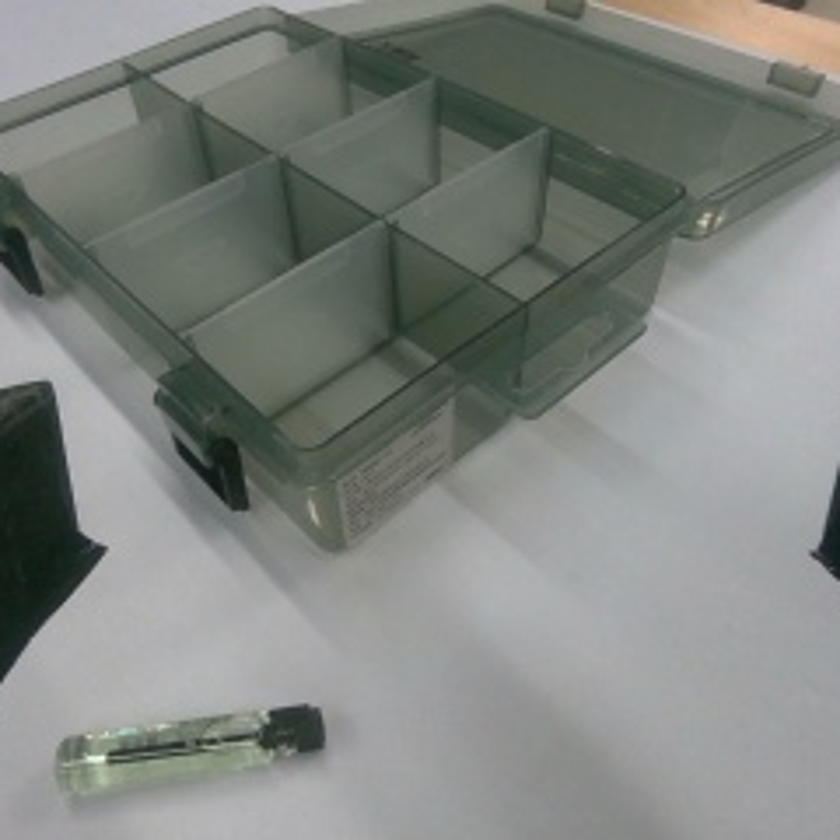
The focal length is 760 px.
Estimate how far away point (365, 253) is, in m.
0.199
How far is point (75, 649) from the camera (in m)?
0.170
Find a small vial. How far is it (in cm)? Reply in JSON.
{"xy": [218, 743], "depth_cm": 15.0}
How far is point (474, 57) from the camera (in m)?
0.350
